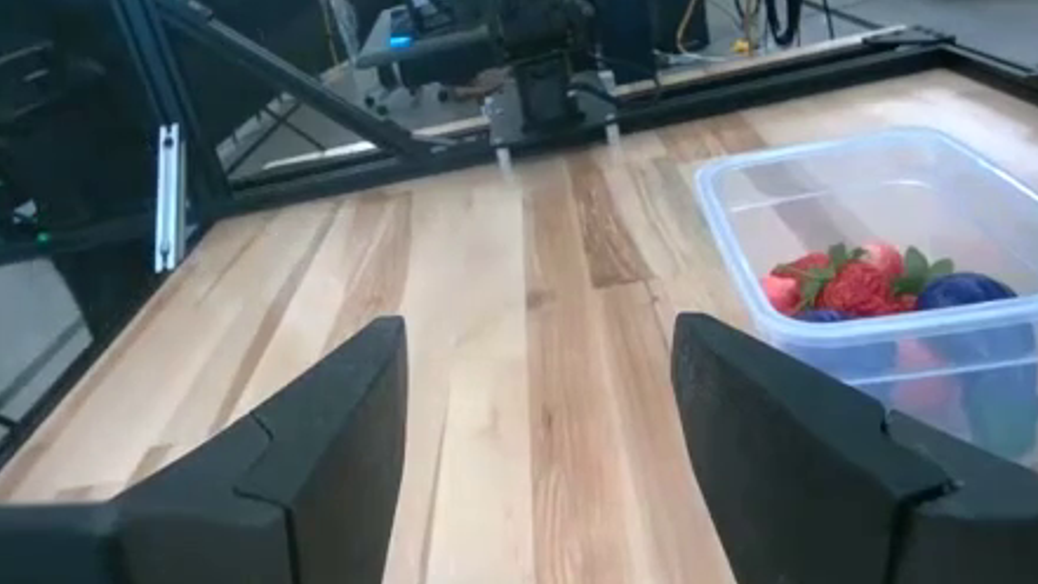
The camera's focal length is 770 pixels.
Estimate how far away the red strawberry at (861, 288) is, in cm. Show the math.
True size ≈ 2.9 cm
Edge pixels: (822, 288), (890, 288)
Size in pixels = 890 − 822 = 68 px
Depth = focal length × true size / size in pixels = 770 × 2.9 / 68 = 32.8 cm
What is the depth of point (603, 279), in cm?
49.7
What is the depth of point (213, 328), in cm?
56.4
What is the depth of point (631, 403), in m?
0.376
